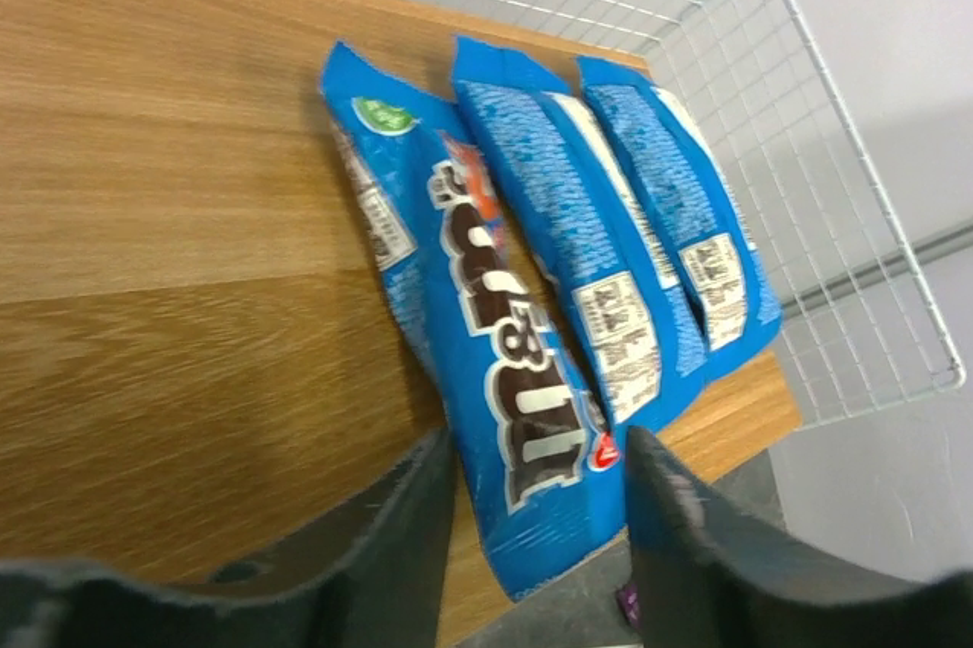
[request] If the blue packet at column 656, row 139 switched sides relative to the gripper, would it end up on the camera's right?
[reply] no
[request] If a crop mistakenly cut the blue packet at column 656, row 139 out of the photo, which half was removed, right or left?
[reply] right
